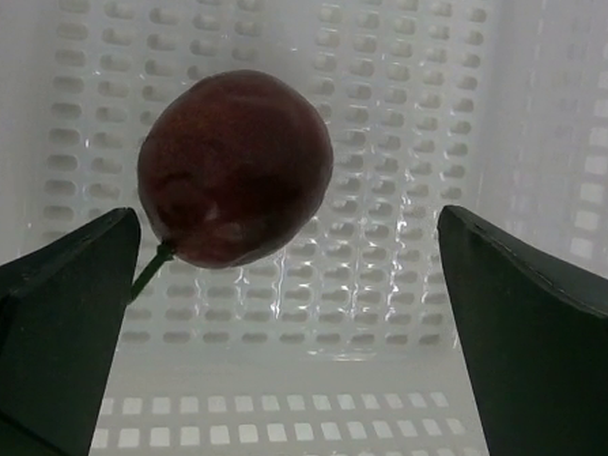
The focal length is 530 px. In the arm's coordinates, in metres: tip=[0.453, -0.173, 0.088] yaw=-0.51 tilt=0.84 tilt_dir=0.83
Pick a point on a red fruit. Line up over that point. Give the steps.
Red fruit: pixel (235, 162)
Where the gripper would land: (280, 216)
Gap right in the image ~ -0.013 m
Gap up in the image ~ 0.017 m
Image right, in the arm's axes = (cos(yaw), sin(yaw)) = (cos(-0.51), sin(-0.51)) = (0.873, -0.488)
Image up, in the arm's axes = (-sin(yaw), cos(yaw)) = (0.488, 0.873)
Move = gap right * image right + gap up * image up = -0.013 * (0.873, -0.488) + 0.017 * (0.488, 0.873) = (-0.003, 0.021) m
Goal = tip + move = (0.453, -0.173) + (-0.003, 0.021) = (0.450, -0.152) m
Distance to move = sqrt((-0.003)**2 + 0.021**2) = 0.021 m
Lined up already (within 0.02 m)? 0.021 >= 0.02, so no
